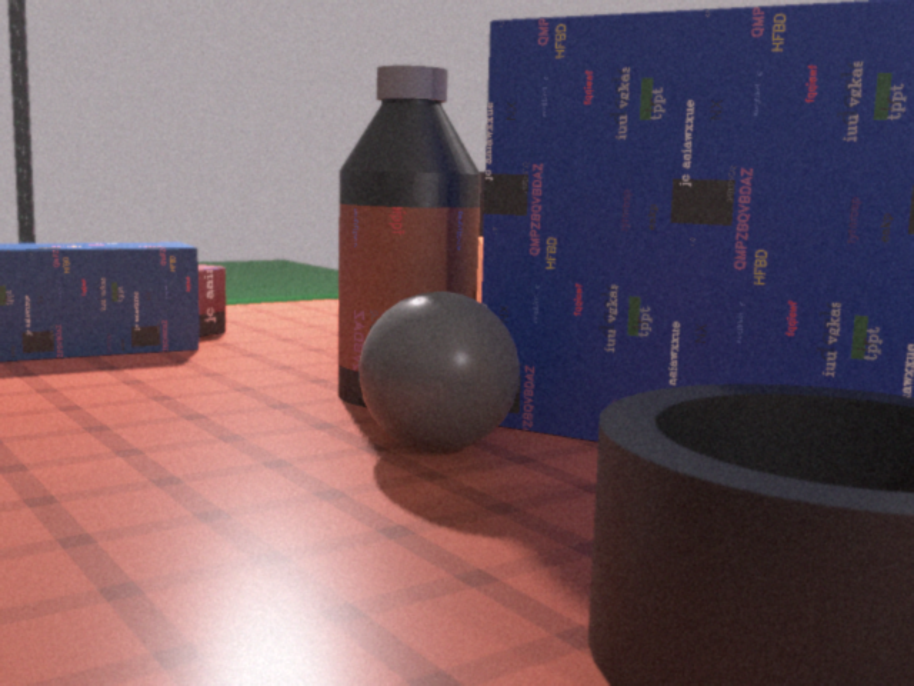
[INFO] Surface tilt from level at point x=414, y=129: 58°
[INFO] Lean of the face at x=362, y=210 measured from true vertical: 1°
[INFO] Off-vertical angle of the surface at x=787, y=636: 0°
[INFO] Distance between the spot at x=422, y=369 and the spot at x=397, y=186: 0.10 metres
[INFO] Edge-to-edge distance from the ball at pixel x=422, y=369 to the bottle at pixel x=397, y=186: 0.03 metres
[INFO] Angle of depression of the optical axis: 10°
